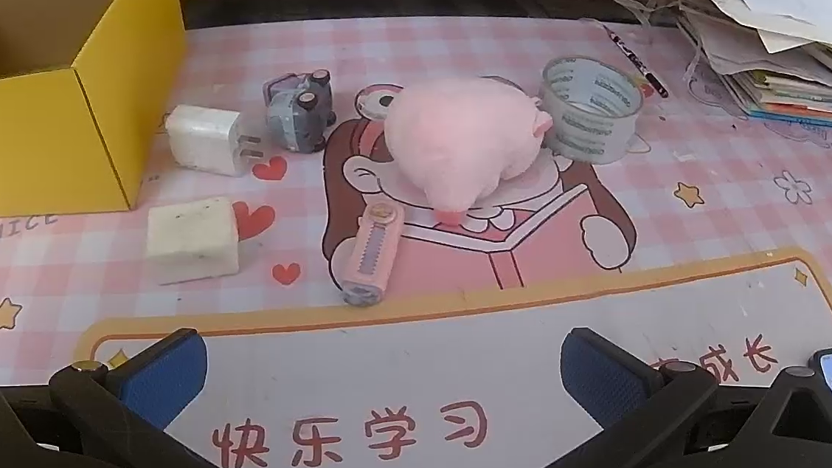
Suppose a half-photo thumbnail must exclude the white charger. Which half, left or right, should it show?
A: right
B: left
A
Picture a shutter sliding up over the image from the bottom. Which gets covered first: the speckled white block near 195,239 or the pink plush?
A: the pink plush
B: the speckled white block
B
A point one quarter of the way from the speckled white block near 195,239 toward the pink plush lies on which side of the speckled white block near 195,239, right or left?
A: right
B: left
A
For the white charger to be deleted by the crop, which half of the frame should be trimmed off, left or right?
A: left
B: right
A
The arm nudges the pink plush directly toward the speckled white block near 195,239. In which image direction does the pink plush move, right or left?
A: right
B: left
B
